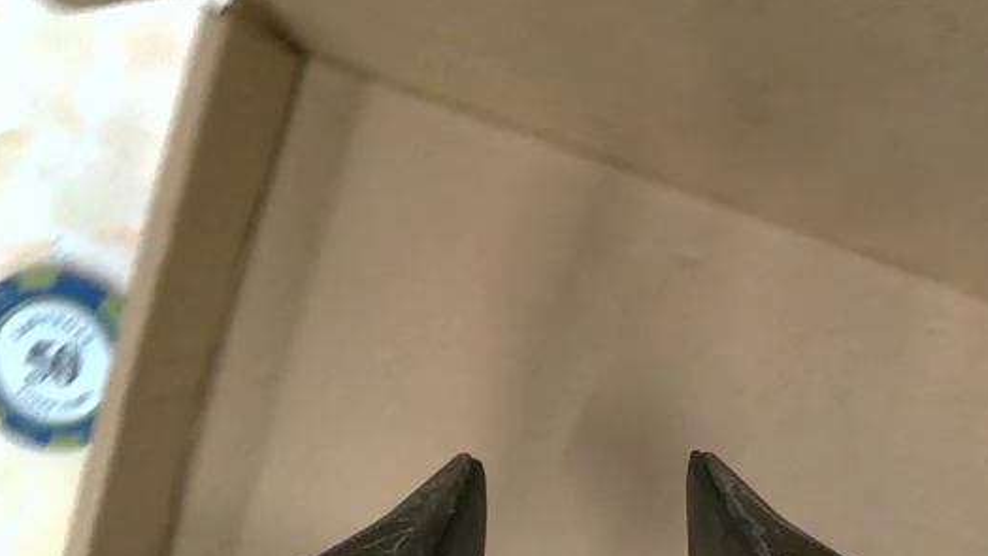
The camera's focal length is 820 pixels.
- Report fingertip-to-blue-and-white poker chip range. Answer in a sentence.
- From the end effector fingertips to the blue-and-white poker chip it is 127 mm.
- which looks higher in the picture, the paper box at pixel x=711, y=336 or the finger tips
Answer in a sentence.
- In the picture, the paper box at pixel x=711, y=336 appears higher than the finger tips.
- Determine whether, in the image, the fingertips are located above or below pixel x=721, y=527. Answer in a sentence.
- The fingertips appear above pixel x=721, y=527 in the image.
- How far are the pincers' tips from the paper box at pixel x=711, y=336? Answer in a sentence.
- The Euclidean distance from the gripper fingertips to the paper box is 47 mm.
